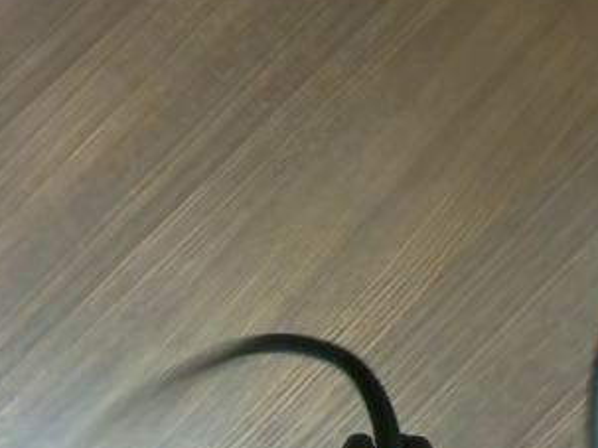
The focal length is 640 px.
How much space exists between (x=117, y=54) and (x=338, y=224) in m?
0.18

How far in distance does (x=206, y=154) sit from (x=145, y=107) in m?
0.05

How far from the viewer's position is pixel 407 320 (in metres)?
0.33

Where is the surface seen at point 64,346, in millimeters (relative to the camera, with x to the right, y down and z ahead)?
(-129, 69, 379)

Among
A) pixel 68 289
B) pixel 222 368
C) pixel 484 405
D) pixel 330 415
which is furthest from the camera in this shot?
pixel 68 289

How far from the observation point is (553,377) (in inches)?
11.86

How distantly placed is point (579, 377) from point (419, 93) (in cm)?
17.2

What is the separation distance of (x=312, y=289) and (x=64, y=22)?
236 mm

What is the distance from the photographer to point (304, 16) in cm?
38.0

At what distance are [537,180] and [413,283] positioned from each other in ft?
0.28

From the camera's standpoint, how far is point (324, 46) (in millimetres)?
372

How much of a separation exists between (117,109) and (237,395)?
0.606 feet

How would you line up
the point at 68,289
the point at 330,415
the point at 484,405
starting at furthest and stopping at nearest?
1. the point at 68,289
2. the point at 330,415
3. the point at 484,405

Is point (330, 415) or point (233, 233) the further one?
point (233, 233)

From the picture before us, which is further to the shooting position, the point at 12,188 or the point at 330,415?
the point at 12,188

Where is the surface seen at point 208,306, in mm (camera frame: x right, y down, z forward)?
(-48, 45, 360)

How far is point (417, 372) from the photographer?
1.052 ft

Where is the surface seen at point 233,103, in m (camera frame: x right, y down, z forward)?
(-0.036, -0.070, 0.381)

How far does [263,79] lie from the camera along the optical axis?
0.38 m

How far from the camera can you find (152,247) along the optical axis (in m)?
0.38

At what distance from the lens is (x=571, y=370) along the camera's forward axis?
300 millimetres

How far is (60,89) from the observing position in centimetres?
41.5
